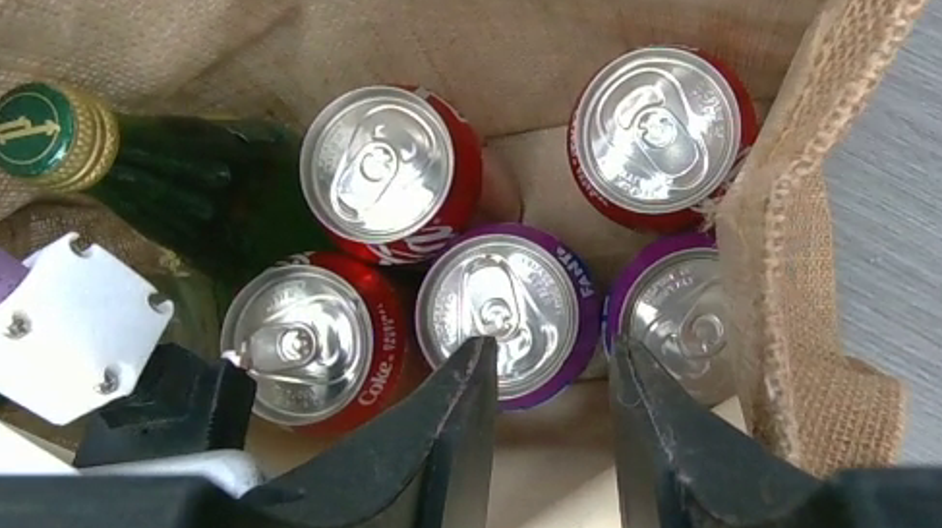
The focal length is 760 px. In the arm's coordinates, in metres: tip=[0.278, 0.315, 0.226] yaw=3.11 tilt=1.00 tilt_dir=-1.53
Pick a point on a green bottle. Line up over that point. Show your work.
Green bottle: at (41, 134)
Where the gripper would land: (588, 353)
Gap right in the image: about -0.135 m
Gap up in the image: about 0.055 m
Image right, in the arm's axes = (cos(yaw), sin(yaw)) = (cos(3.11), sin(3.11)) = (-1.000, 0.032)
Image up, in the arm's axes = (-sin(yaw), cos(yaw)) = (-0.032, -1.000)
Move = gap right * image right + gap up * image up = -0.135 * (-1.000, 0.032) + 0.055 * (-0.032, -1.000) = (0.133, -0.059) m
Target = tip + move = (0.278, 0.315) + (0.133, -0.059) = (0.411, 0.256) m
Distance to move = sqrt(0.133^2 + (-0.059)^2) = 0.145 m
Already lined up (within 0.02 m)? 0.145 >= 0.02, so no
